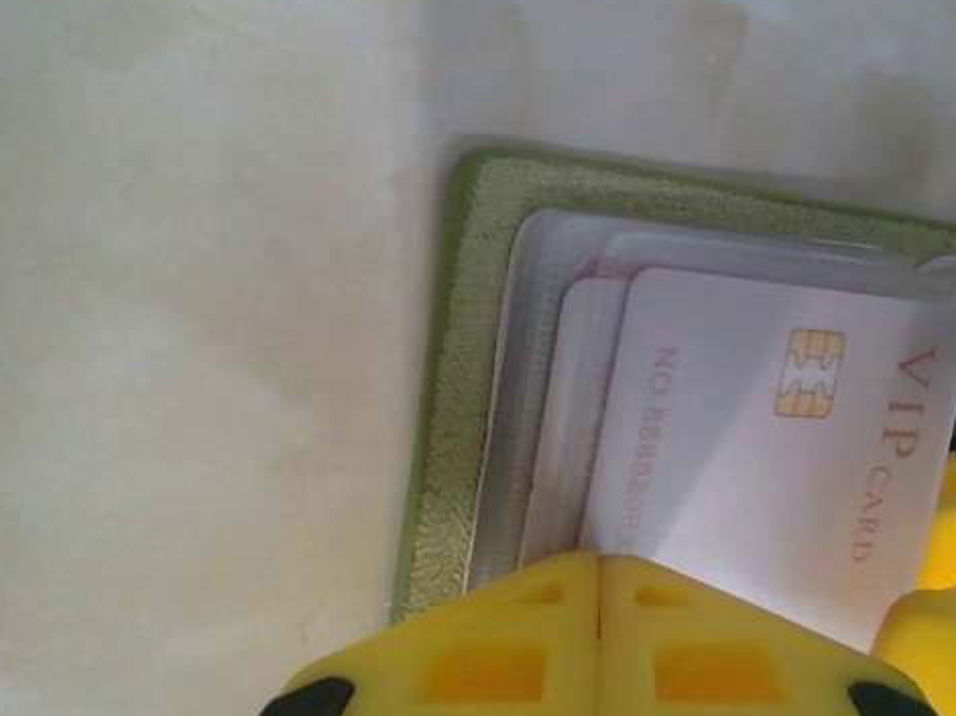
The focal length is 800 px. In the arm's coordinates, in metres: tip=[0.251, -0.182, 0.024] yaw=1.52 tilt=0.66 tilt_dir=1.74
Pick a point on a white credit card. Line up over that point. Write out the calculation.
White credit card: at (769, 460)
Spot straight below the gripper: (543, 546)
Error right in the picture ≈ 0.023 m
Error up in the picture ≈ 0.011 m
Picture right, in the arm's axes = (cos(yaw), sin(yaw)) = (cos(1.52), sin(1.52)) = (0.051, 0.999)
Picture up, in the arm's axes = (-sin(yaw), cos(yaw)) = (-0.999, 0.051)
Move = error right × picture right + error up × picture up = 0.023 × (0.051, 0.999) + 0.011 × (-0.999, 0.051) = (-0.010, 0.024) m
Target = tip + move = (0.251, -0.182) + (-0.010, 0.024) = (0.241, -0.158) m
Distance to move = √((-0.010)² + 0.024²) = 0.026 m
Lined up already (within 0.02 m)? 0.026 ≥ 0.02, so no
